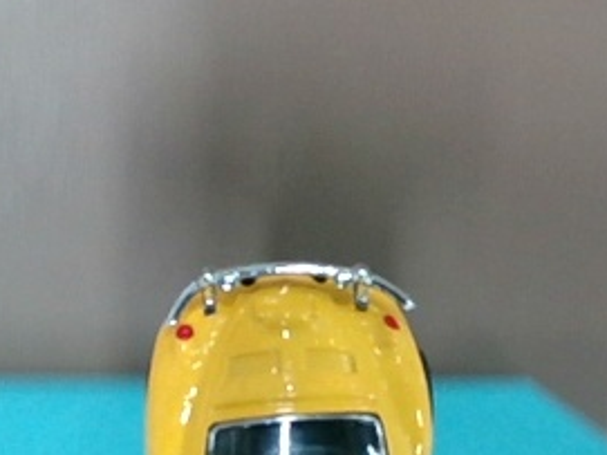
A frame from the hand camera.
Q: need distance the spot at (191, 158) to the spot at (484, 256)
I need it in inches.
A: approximately 5.0 inches
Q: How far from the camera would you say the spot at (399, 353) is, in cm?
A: approximately 14.2 centimeters
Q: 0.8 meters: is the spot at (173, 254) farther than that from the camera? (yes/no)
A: no
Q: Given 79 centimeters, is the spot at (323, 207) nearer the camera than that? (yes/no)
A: yes
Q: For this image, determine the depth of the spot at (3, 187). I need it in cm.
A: approximately 31.9 centimeters
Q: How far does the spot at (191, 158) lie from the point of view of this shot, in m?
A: approximately 0.328 meters
